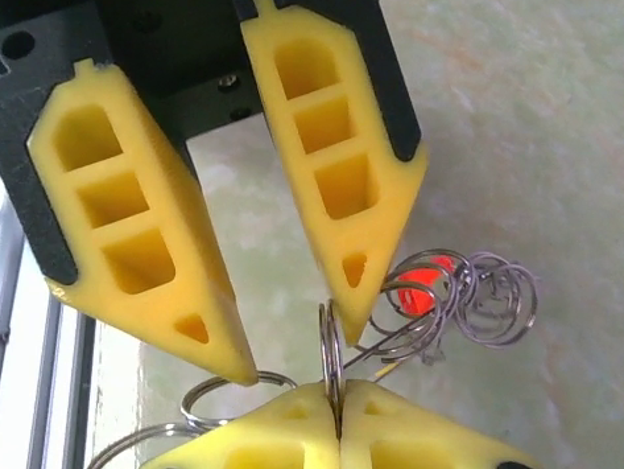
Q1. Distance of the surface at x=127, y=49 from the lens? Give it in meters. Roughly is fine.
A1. 0.12 m

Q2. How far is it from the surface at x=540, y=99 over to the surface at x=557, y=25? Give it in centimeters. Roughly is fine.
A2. 10 cm

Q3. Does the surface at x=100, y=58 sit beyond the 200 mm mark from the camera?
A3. No

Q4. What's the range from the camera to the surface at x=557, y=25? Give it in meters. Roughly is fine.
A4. 0.44 m

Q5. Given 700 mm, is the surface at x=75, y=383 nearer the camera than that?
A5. Yes

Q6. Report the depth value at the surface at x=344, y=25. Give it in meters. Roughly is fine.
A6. 0.09 m

